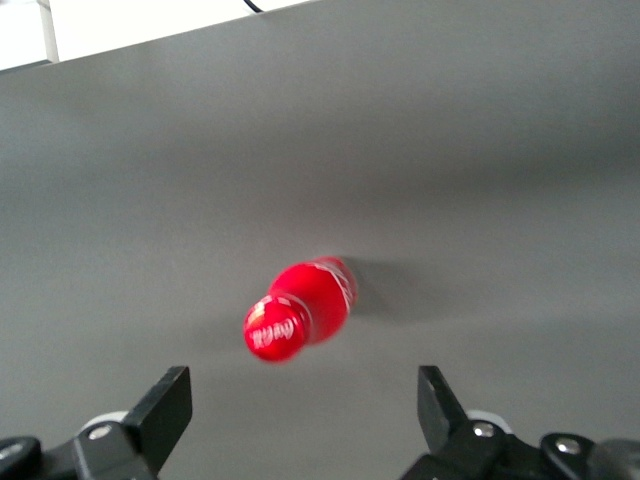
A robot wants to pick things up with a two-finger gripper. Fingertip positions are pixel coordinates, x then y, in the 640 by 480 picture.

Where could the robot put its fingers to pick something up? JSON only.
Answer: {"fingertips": [[265, 271], [330, 353]]}

